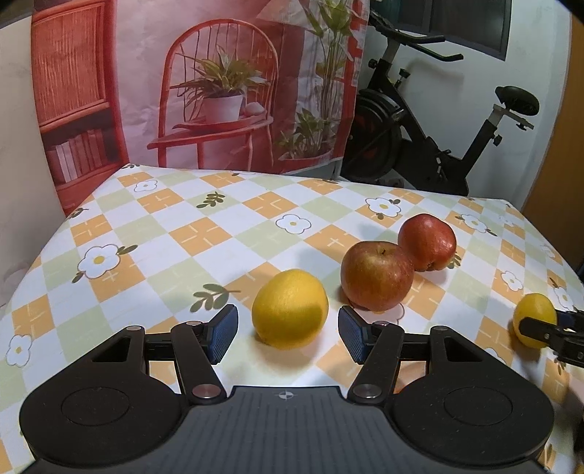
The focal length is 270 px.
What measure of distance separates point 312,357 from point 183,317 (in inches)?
4.50

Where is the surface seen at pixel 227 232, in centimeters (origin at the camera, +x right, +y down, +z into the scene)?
(-7.0, -1.6, 31.6)

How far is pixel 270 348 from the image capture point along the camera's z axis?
20.7 centimetres

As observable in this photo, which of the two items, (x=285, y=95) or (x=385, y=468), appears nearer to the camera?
(x=385, y=468)

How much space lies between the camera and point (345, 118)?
1172 millimetres

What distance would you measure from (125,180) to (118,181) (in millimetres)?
14

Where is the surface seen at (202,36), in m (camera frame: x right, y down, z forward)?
(-0.229, -0.567, 0.548)

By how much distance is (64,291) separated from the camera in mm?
214

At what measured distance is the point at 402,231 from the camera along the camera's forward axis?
0.938ft

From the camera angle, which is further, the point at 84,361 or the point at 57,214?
the point at 57,214

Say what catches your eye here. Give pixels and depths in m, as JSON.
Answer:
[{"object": "printed backdrop", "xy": [219, 91], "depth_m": 0.696}, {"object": "exercise bike", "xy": [426, 164], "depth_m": 1.130}, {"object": "yellow lemon", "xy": [290, 308], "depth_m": 0.179}]

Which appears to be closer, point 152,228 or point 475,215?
point 152,228

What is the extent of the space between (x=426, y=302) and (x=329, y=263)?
11.4 centimetres

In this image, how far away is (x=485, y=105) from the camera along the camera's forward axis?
0.97m

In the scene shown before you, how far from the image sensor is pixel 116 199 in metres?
0.35

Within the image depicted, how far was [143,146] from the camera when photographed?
0.63 m

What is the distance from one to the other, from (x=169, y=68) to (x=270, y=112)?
414 mm

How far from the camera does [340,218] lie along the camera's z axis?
36.2 centimetres
